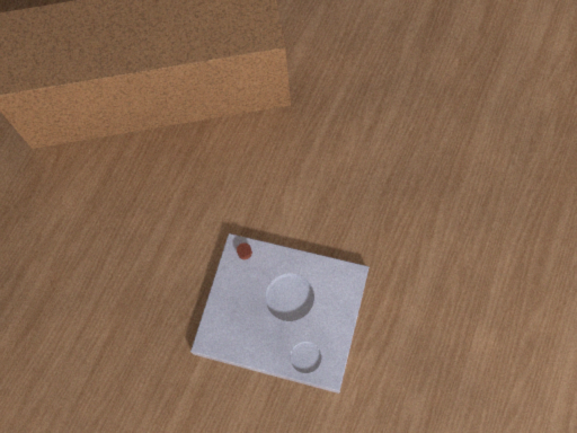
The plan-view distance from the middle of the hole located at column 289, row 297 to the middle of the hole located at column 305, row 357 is 53 mm.
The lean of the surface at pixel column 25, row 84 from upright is 90°.
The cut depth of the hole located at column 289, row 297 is 9 mm.
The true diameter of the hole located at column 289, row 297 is 42 mm.
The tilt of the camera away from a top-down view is 23°.
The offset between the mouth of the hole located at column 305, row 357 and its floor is 4 mm.
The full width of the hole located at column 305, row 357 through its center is 26 mm.
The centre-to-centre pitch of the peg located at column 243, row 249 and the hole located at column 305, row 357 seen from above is 105 mm.
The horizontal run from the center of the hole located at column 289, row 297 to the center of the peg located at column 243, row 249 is 56 mm.
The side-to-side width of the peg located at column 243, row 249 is 13 mm.
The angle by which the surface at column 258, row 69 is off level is 90°.
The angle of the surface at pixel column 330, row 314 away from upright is 90°.
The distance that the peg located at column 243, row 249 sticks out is 8 mm.
